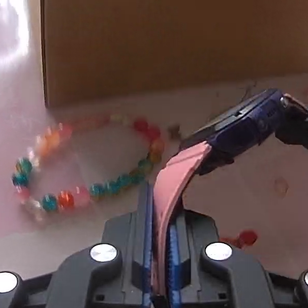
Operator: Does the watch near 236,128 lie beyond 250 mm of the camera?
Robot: No.
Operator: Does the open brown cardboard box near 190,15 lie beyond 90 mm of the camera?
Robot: Yes.
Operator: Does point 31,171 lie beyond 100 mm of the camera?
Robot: Yes.
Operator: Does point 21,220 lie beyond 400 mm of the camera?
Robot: No.
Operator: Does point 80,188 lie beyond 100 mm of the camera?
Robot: Yes.
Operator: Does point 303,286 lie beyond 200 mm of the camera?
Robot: No.
